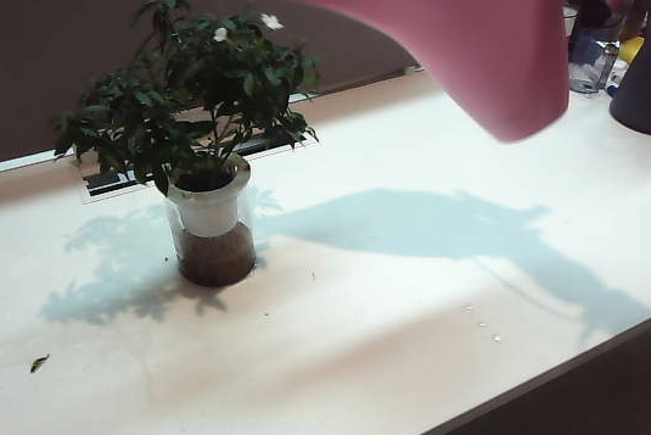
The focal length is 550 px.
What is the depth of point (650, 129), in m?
0.971
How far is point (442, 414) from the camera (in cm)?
55.8
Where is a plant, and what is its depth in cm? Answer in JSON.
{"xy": [211, 65], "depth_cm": 49.5}
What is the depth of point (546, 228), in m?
0.779
